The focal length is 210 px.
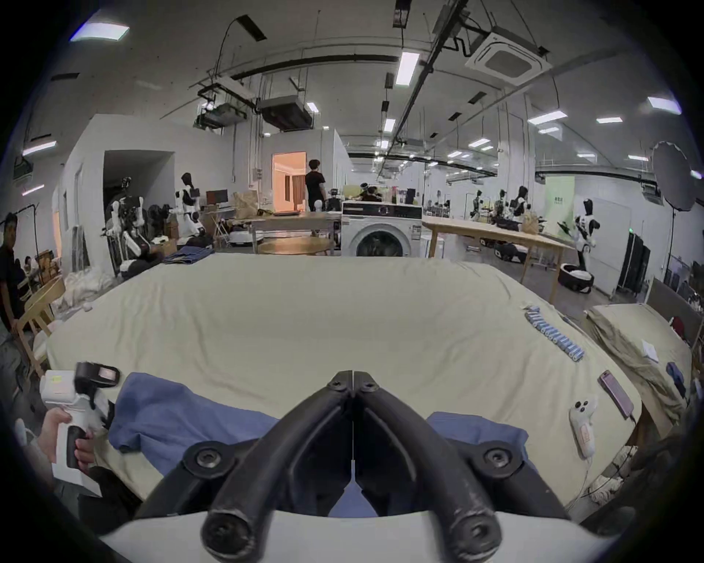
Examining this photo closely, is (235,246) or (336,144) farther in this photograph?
(336,144)

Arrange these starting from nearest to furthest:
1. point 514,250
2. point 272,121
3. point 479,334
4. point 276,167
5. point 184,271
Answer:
1. point 479,334
2. point 184,271
3. point 514,250
4. point 272,121
5. point 276,167

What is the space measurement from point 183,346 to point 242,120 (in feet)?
22.10

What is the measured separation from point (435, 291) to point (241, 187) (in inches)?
251.22

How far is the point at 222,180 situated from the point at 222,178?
0.07m

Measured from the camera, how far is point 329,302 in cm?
60.7

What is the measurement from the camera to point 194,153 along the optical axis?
3.59m

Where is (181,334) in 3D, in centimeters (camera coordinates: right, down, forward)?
(-43.3, 13.3, 40.2)

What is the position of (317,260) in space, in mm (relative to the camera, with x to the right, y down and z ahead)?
(-170, -103, 1017)

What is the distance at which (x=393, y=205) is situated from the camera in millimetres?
1385

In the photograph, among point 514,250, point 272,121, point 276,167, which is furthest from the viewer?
point 276,167

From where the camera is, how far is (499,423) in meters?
0.23

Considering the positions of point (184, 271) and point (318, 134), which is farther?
point (318, 134)

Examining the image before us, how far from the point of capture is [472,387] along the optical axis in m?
0.31

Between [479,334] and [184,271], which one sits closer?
[479,334]

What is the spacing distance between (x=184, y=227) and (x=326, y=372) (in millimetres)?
4315

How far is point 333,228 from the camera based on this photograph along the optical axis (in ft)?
5.34

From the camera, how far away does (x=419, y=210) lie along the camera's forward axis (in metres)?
1.39

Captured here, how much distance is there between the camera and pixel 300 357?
39.0 cm

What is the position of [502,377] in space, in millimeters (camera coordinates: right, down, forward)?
(304, 194, 321)

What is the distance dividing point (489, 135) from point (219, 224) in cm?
866.4

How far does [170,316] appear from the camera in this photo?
0.46 m

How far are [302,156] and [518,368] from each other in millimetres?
7098
